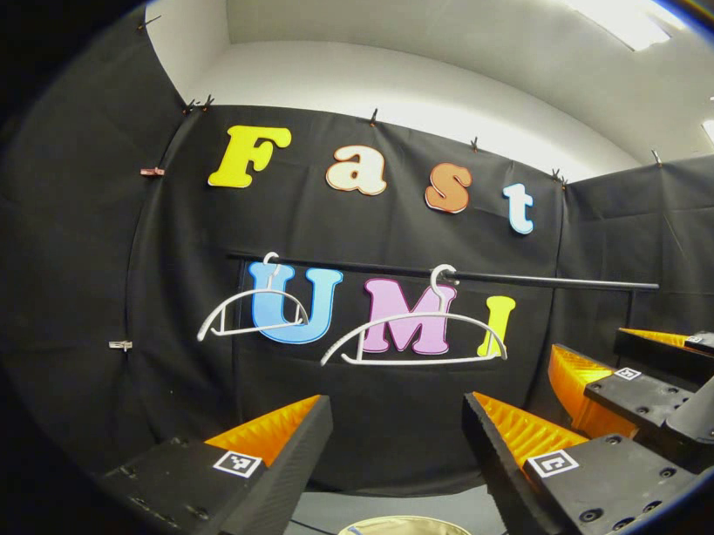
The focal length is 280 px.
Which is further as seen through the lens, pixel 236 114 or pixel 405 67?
pixel 405 67

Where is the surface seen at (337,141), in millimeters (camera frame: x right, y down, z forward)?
(-101, -625, 1113)

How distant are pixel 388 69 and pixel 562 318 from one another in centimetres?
207.3

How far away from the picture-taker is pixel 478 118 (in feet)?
4.94

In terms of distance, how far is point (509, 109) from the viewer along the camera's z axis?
1.55 metres

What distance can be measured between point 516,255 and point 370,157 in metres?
0.83

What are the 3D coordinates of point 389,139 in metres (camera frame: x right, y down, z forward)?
(0.130, -0.667, 1.154)

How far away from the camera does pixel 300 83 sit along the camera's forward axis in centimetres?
135.7

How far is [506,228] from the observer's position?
1135 mm

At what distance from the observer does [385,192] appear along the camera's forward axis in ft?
3.65

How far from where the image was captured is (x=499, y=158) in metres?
1.22

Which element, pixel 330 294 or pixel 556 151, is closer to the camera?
pixel 330 294

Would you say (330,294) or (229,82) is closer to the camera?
(330,294)

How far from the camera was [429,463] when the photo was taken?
0.91 metres

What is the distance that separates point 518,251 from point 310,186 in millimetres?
969

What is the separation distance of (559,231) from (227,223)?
5.080ft

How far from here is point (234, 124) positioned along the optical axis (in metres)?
1.04

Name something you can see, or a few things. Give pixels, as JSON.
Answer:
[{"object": "dark rail", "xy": [537, 281]}, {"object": "round cream hamper", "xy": [441, 531]}, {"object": "grey floor", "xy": [328, 516]}]
